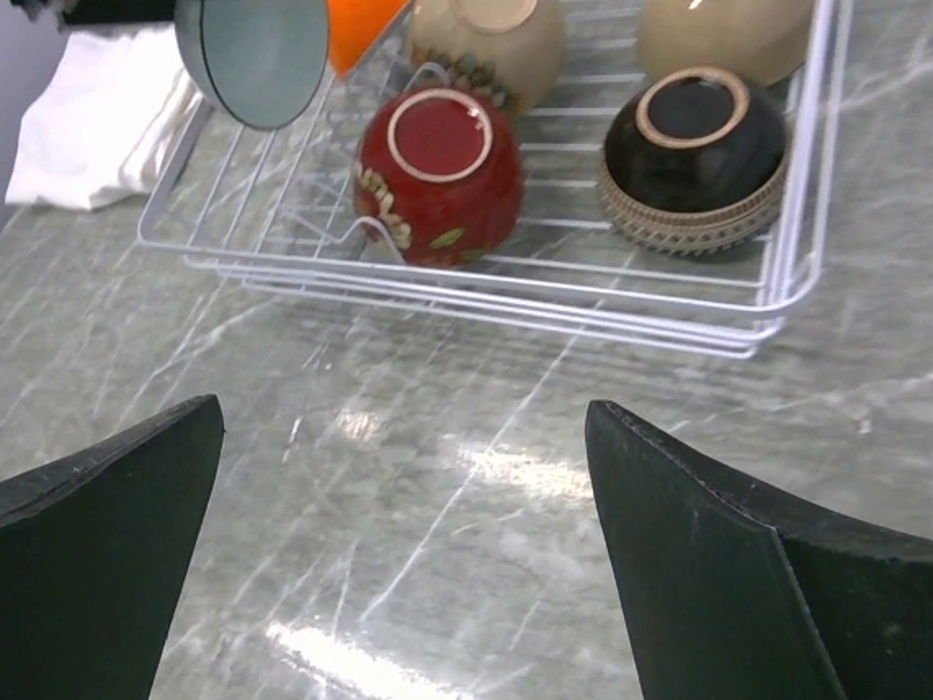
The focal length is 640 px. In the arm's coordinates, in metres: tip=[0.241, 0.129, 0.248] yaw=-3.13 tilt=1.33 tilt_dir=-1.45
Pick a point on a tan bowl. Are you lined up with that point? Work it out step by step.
Tan bowl: at (487, 22)
Where the gripper would land if it went straight down: (605, 537)
Gap right in the picture ≈ -0.019 m
Gap up in the picture ≈ 0.298 m
Picture right, in the arm's axes = (cos(yaw), sin(yaw)) = (cos(-3.13), sin(-3.13)) = (-1.000, -0.012)
Picture up, in the arm's axes = (-sin(yaw), cos(yaw)) = (0.012, -1.000)
Move = gap right * picture right + gap up * picture up = -0.019 * (-1.000, -0.012) + 0.298 * (0.012, -1.000) = (0.023, -0.298) m
Goal = tip + move = (0.241, 0.129) + (0.023, -0.298) = (0.264, -0.169) m
Distance to move = sqrt(0.023^2 + (-0.298)^2) = 0.299 m
Lined up (within 0.02 m)? 0.299 >= 0.02, so no
